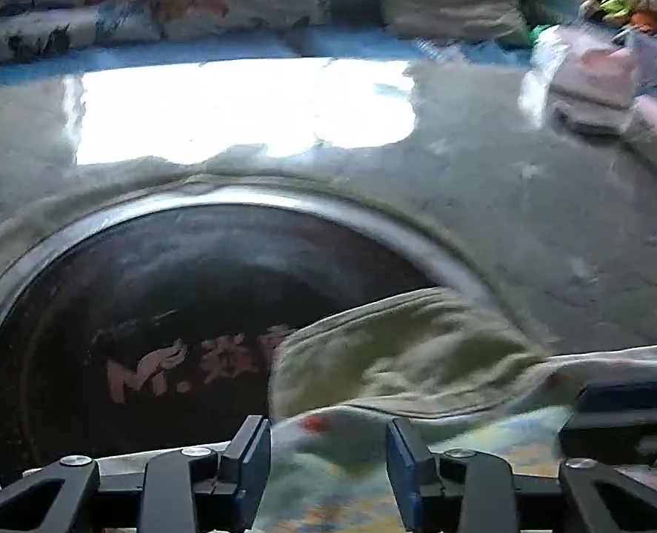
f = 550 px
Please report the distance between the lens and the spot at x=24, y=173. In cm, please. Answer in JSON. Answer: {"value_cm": 31.2}
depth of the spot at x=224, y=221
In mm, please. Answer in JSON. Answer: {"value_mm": 297}
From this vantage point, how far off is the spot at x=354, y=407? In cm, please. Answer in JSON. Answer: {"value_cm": 18.3}
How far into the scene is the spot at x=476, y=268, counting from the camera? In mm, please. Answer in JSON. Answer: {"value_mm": 294}
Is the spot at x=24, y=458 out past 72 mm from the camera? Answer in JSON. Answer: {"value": true}
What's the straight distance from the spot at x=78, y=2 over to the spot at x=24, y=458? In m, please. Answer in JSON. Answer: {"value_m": 1.644}
